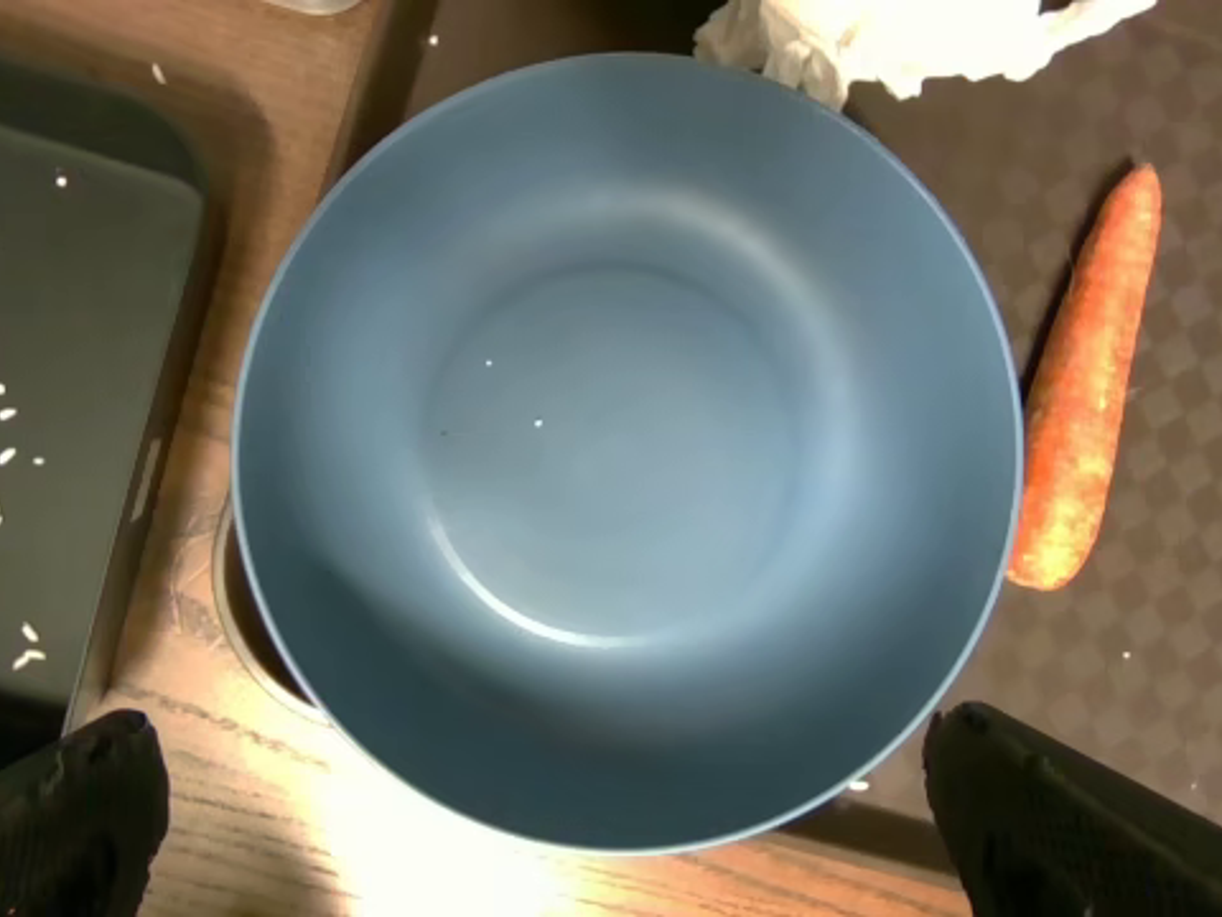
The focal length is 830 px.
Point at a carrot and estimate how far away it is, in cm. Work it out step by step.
Pixel: (1080, 385)
Endpoints: (1042, 589), (1119, 184)
Apparent span = sqrt((1119 - 1042)**2 + (589 - 184)**2) = 412 px
Actual span ~ 12.8 cm
Depth = focal length * actual span / apparent span = 830 * 12.8 / 412 = 25.8 cm
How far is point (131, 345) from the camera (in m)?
0.238
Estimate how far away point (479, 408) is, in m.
0.246
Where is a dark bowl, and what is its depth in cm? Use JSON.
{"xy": [627, 416], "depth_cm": 25.2}
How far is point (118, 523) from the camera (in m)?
0.227
